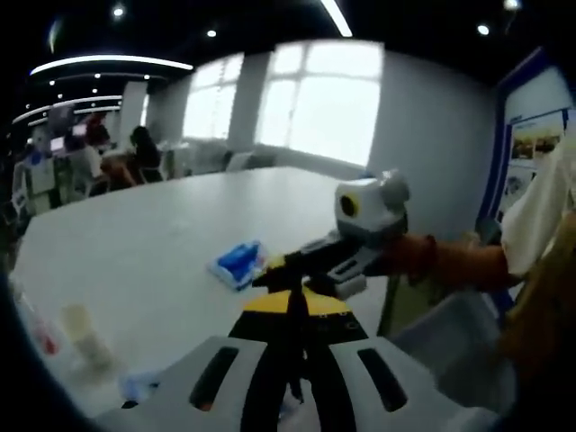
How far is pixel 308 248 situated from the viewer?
23.2 cm

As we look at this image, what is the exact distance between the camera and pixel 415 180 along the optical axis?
1907 mm

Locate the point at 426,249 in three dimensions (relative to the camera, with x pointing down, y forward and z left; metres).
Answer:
(0.050, 0.208, -0.173)

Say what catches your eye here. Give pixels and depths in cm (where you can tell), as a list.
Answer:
- pale cup [82, 331]
- blue packet [238, 262]: 40.0 cm
- white table [162, 225]: 50.3 cm

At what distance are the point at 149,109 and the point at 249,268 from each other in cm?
693.3

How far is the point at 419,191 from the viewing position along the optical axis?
1905 mm

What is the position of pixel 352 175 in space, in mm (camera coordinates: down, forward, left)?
(-467, 2319, -713)

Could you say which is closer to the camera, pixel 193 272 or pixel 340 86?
pixel 193 272

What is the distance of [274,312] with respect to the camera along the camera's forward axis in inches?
3.15

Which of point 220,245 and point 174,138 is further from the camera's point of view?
point 174,138

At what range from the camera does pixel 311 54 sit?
83.01 inches

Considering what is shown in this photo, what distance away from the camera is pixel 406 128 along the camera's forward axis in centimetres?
181.6

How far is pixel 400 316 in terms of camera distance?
1.30m

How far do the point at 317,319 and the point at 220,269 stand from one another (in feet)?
1.08

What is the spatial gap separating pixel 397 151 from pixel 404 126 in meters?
0.33

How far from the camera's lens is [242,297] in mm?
335

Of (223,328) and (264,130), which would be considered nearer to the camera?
(223,328)

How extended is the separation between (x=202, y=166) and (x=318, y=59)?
2.24 m
